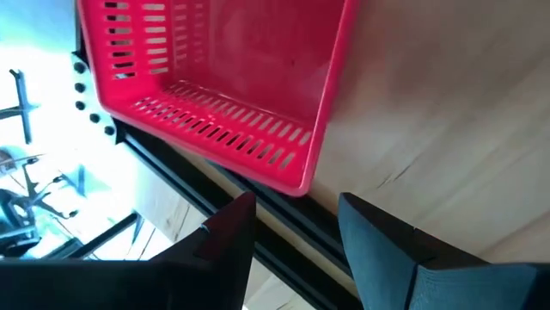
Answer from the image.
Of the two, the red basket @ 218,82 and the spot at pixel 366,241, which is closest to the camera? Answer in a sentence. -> Of the red basket @ 218,82 and the spot at pixel 366,241, the camera is closer to the spot at pixel 366,241.
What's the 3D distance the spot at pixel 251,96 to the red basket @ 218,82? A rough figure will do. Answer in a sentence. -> The direct distance between the spot at pixel 251,96 and the red basket @ 218,82 works out to 3 centimeters.
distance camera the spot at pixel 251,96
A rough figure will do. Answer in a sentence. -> The depth of the spot at pixel 251,96 is 19 centimeters.
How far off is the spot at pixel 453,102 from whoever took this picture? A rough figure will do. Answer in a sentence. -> Relative to the camera, the spot at pixel 453,102 sits at a depth of 13 centimeters.
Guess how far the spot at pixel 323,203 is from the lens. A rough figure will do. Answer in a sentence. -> The distance between the lens and the spot at pixel 323,203 is 19 centimeters.
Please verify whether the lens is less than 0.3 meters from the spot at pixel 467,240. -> Yes
